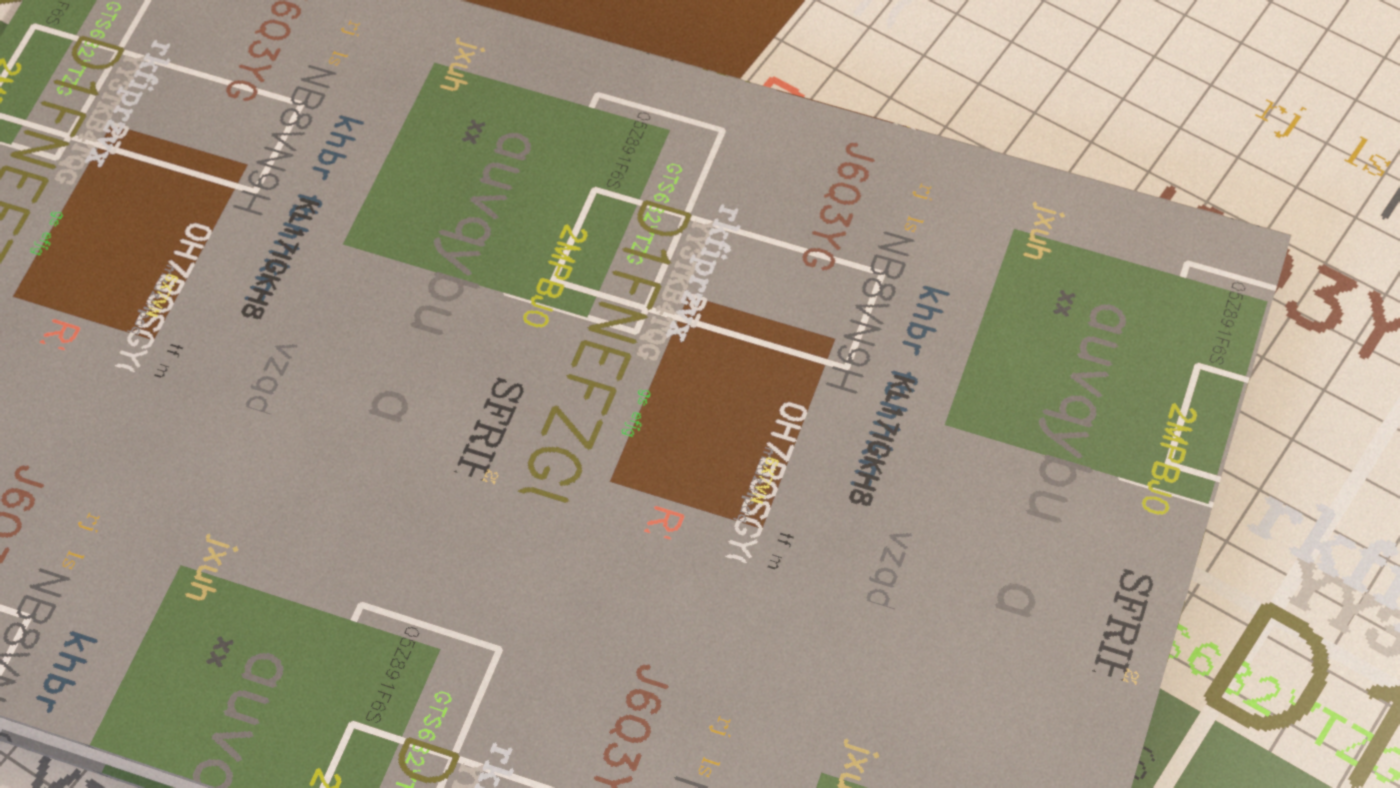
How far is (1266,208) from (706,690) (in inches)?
5.28

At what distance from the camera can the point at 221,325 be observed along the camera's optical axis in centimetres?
44.4

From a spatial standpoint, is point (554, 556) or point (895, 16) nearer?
point (554, 556)

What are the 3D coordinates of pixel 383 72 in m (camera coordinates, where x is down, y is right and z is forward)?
(-0.054, -0.053, 0.470)

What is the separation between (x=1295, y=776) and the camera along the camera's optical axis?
417 millimetres

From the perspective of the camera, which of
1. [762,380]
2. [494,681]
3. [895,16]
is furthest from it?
[895,16]

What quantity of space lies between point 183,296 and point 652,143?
81mm

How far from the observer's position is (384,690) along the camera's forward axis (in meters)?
0.411

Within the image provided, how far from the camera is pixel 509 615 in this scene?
0.417 meters

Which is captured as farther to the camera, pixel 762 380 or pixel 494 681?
pixel 762 380

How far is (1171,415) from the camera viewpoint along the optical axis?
0.436m

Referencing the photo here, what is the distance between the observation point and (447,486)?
0.429 metres

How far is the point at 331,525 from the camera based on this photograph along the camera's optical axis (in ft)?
1.395

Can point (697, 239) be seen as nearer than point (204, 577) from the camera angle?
No

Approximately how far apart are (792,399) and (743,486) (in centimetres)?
1.7

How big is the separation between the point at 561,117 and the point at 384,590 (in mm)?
92

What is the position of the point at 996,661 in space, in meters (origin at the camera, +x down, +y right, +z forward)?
(0.040, 0.044, 0.414)

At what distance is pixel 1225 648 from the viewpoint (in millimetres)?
428

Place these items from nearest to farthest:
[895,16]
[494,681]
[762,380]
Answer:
[494,681] → [762,380] → [895,16]

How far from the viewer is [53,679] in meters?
0.411

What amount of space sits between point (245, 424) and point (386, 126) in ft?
0.198

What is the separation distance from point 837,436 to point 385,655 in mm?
78

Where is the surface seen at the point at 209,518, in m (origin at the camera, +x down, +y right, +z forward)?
(0.019, -0.074, 0.426)
